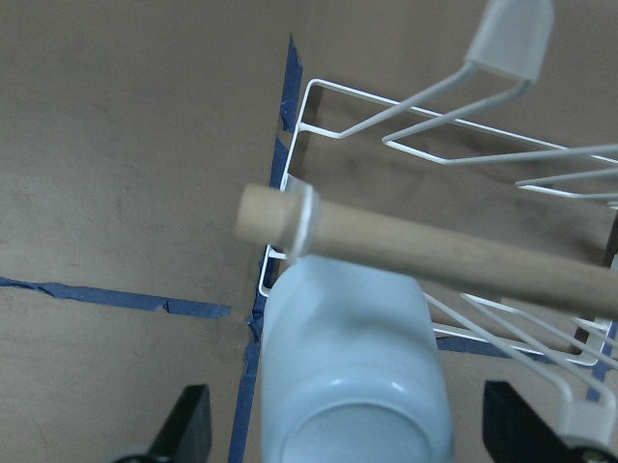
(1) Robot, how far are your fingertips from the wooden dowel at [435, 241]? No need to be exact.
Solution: 0.08m
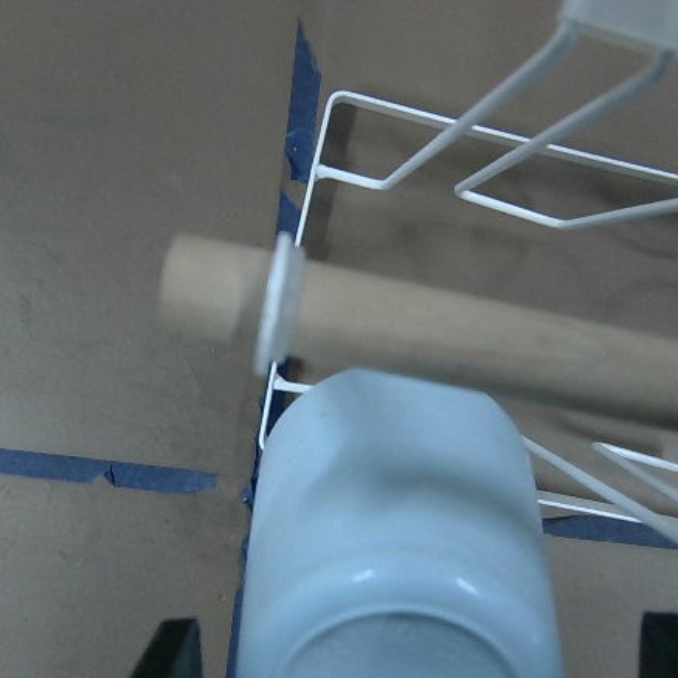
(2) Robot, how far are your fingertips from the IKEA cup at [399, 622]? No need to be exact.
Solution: 0.05m
